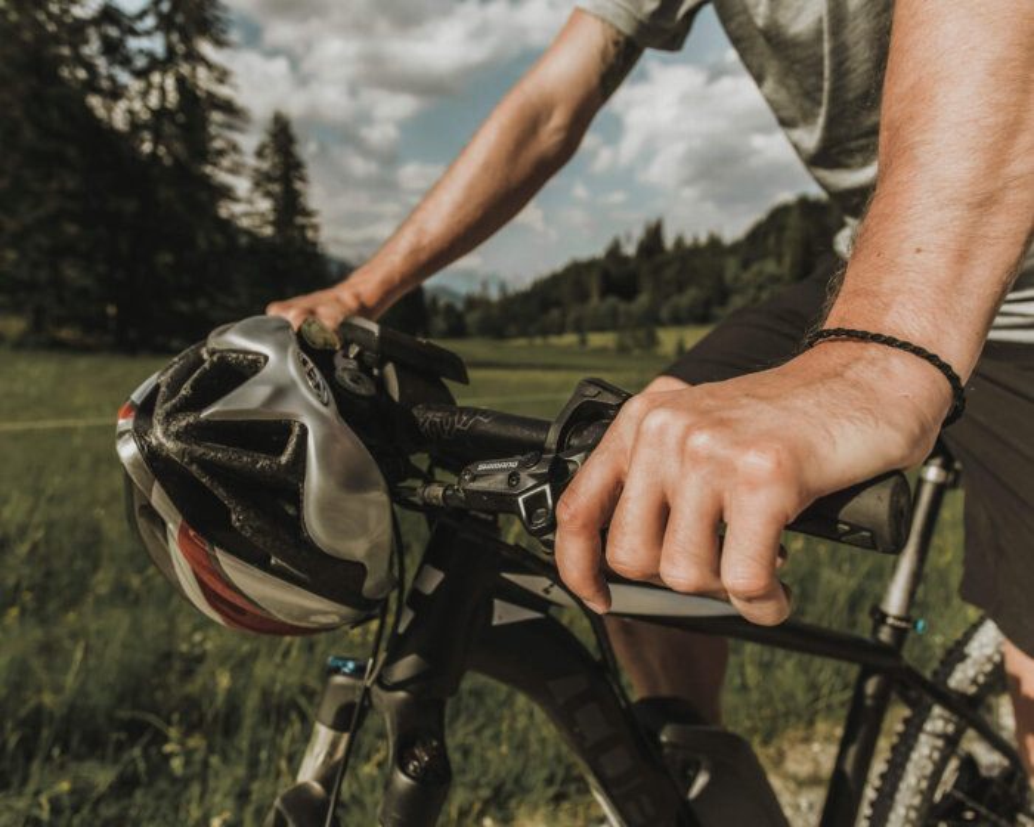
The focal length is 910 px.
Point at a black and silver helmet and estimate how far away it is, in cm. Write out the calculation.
Pixel: (256, 485)
Endpoints: (185, 352), (333, 626)
Size in the image = √((333 − 185)² + (626 − 352)²) = 311 px
Real size ≈ 18.5 cm
Distance from the camera = focal length × real size / size in the image = 910 × 18.5 / 311 = 54.1 cm
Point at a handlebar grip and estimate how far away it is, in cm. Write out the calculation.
Pixel: (863, 514)
Endpoints: (788, 526), (910, 507)
Size in the image = √((910 − 788)² + (526 − 507)²) = 123 px
Real size ≈ 5.5 cm
Distance from the camera = focal length × real size / size in the image = 910 × 5.5 / 123 = 40.7 cm
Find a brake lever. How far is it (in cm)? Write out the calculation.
Pixel: (522, 488)
Endpoints: (457, 492), (569, 482)
Size in the image = √((569 − 457)² + (492 − 482)²) = 112 px
Real size ≈ 5.8 cm
Distance from the camera = focal length × real size / size in the image = 910 × 5.8 / 112 = 47.1 cm
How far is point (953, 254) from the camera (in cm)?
45.3
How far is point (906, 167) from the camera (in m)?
0.48
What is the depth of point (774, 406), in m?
0.41
